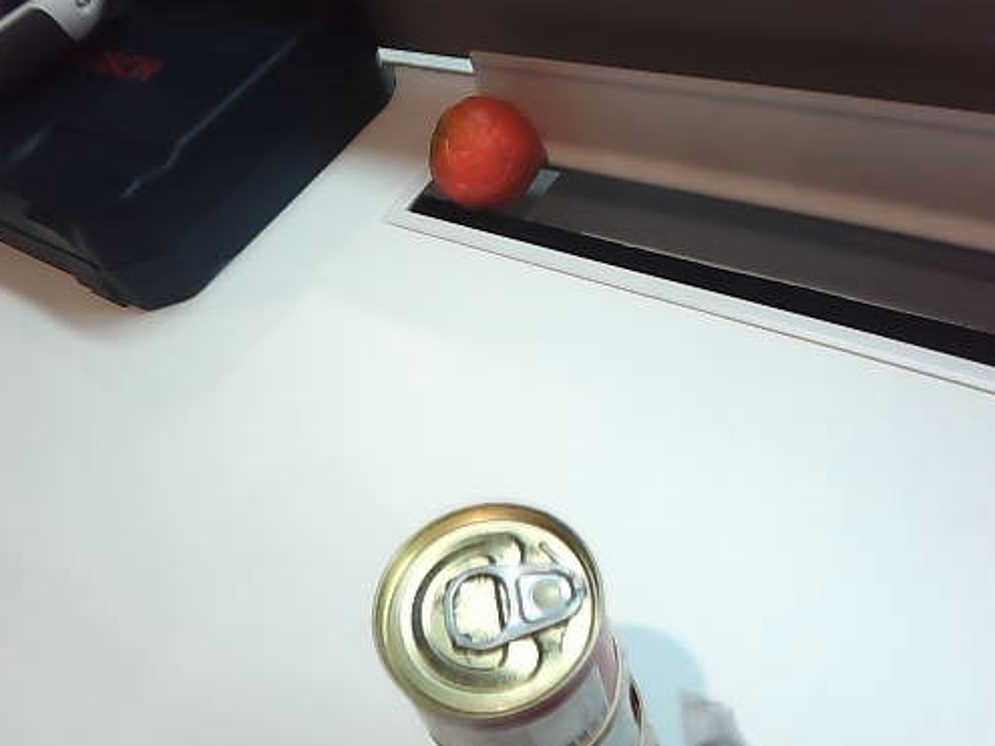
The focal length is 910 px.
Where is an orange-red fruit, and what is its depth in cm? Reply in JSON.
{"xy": [487, 147], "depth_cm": 56.7}
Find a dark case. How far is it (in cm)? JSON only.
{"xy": [137, 115], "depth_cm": 65.2}
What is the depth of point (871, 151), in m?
0.47
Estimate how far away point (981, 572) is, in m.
0.36
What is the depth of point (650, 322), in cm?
49.5
